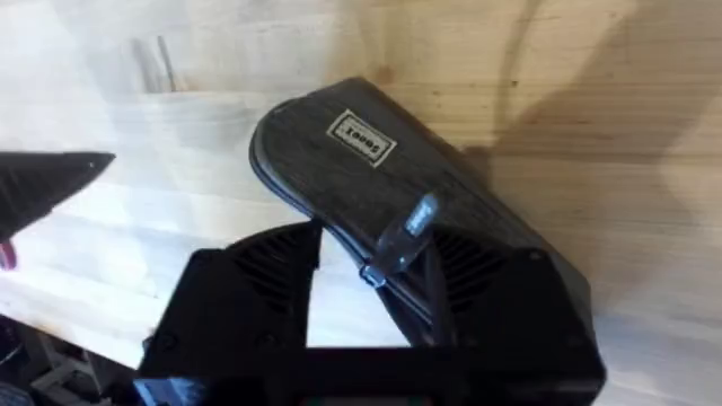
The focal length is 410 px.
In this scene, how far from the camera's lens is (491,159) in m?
0.255

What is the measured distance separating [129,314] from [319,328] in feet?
0.969

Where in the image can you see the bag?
(337, 169)

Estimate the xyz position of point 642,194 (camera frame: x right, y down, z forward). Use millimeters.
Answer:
(150, -1, 224)

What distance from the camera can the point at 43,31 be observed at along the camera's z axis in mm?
412

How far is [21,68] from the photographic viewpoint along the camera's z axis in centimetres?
44.8

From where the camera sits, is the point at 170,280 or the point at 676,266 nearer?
the point at 676,266

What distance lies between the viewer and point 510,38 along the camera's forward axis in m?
0.228

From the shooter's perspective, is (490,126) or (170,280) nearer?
(490,126)

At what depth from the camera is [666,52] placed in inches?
7.87

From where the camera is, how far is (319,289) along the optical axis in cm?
35.6

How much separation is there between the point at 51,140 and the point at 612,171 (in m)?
0.551

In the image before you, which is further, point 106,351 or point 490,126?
point 106,351

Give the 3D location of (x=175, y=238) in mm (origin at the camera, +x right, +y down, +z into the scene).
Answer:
(-196, 43, 425)

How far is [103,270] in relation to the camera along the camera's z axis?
1.679 ft

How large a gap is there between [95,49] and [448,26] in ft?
1.104

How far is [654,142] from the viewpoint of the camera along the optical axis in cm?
21.4

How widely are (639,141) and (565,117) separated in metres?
0.038
